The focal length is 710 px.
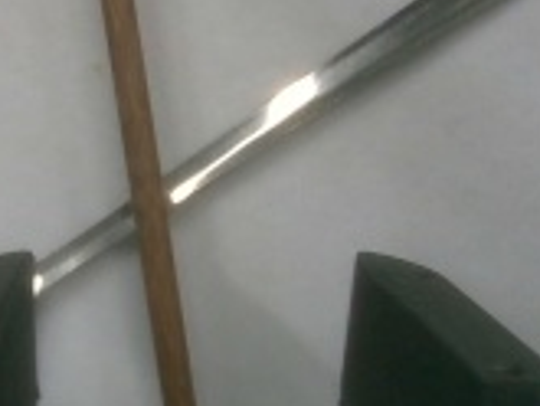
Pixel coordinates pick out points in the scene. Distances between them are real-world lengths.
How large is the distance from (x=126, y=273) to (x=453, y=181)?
65mm

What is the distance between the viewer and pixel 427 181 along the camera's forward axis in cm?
14.6

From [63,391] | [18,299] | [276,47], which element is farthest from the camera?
[276,47]

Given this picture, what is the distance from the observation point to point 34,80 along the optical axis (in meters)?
0.145

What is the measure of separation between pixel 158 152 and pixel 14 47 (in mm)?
40

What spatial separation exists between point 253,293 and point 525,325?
0.163ft

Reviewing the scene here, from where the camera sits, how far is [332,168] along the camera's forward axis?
14.5 cm

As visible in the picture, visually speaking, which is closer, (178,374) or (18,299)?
(18,299)

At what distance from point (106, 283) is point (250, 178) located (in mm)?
35

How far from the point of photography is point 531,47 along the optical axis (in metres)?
0.155

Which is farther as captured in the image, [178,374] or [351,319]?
[178,374]

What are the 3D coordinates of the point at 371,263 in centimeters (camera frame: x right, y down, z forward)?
(1.3, 0.8, 9.9)

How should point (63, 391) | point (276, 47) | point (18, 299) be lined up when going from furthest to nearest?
1. point (276, 47)
2. point (63, 391)
3. point (18, 299)

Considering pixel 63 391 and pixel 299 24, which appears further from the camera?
pixel 299 24

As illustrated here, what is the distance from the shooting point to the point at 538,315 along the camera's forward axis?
142mm

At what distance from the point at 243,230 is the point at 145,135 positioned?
0.027 meters

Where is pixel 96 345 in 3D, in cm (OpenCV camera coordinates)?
(-3.3, 2.8, 13.3)

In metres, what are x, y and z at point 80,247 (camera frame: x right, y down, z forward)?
(-0.037, 0.009, 0.137)

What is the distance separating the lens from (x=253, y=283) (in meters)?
0.139

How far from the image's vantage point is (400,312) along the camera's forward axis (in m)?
0.088

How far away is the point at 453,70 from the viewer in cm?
15.2

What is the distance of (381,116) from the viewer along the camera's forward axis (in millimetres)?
149

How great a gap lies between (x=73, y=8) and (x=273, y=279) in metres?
0.071
